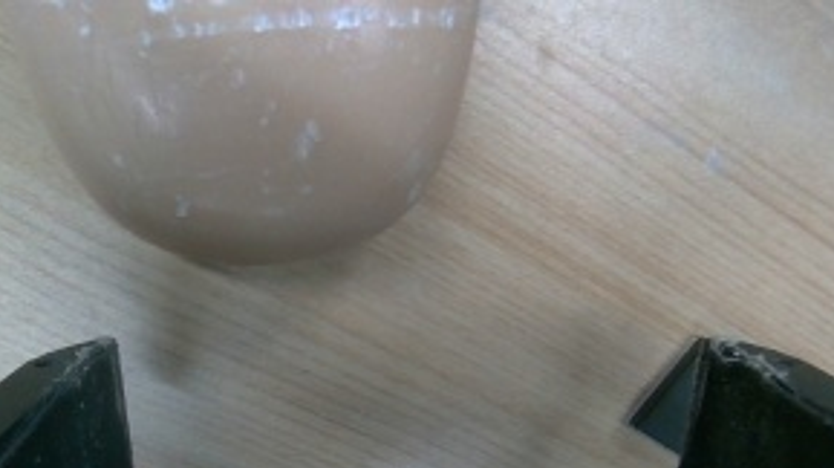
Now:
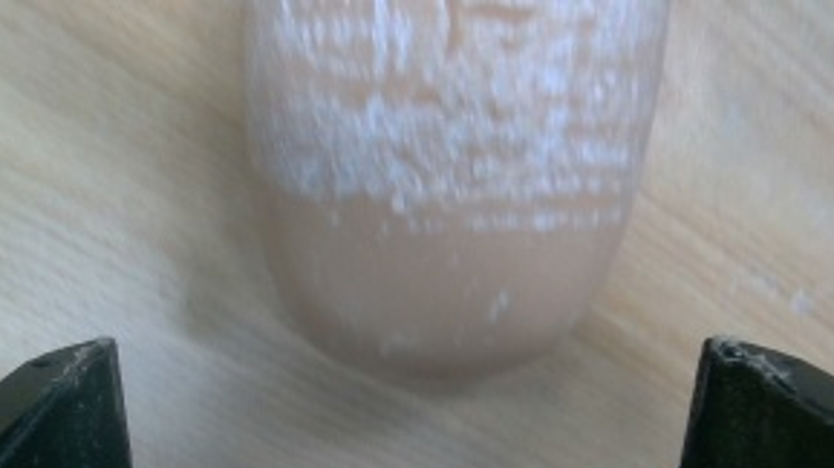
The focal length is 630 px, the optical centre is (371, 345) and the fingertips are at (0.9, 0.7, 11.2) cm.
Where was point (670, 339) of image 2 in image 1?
[569, 216]
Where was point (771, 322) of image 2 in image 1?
[683, 189]
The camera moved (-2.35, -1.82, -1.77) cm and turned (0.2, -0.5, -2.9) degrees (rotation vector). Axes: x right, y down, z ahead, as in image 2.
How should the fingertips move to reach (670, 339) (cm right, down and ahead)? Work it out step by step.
Same point in image 1: (569, 216)
Lens distortion: small
With the camera's turn undone = (569, 216) rotated by (-0.2, 0.5, 2.9) degrees = (581, 228)
Disparity in y = 228 - 339 = -111 px
Pixels from centre = 228 - 345 = -117 px
Depth = (focal length × move down - pixels from centre × move ahead) / disparity = (630 × (-1.82) - (-117) × (-1.77)) / (-111) = (-1146.6 - 207.09) / (-111) = -1353.69 / (-111) = 12.2 cm
Right of the camera = (x - centre x) × depth / focal length = (670 - 371) × 12.2 / 630 = 5.8 cm
Down from the camera = (y - centre y) × depth / focal length = (339 - 345) × 12.2 / 630 = -0.1 cm
Offset = (right, down, depth) - fingertips = (5.8, -0.1, 12.2) - (0.9, 0.7, 11.2) = (4.9, -0.8, 1.0) cm
If I closed now, would that point be between the fingertips? no
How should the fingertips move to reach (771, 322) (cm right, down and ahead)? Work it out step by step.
Same point in image 1: (683, 189)
Lens distortion: small
With the camera's turn undone = (683, 189) rotated by (-0.2, 0.5, 2.9) degrees = (697, 207)
Disparity in y = 207 - 322 = -115 px
Pixels from centre = 207 - 345 = -138 px
Depth = (focal length × move down - pixels from centre × move ahead) / disparity = (630 × (-1.82) - (-138) × (-1.77)) / (-115) = (-1146.6 - 244.26) / (-115) = -1390.86 / (-115) = 12.1 cm
Right of the camera = (x - centre x) × depth / focal length = (771 - 371) × 12.1 / 630 = 7.7 cm
Down from the camera = (y - centre y) × depth / focal length = (322 - 345) × 12.1 / 630 = -0.4 cm
Offset = (right, down, depth) - fingertips = (7.7, -0.4, 12.1) - (0.9, 0.7, 11.2) = (6.8, -1.1, 0.9) cm
If I closed now, would that point be between the fingertips? no
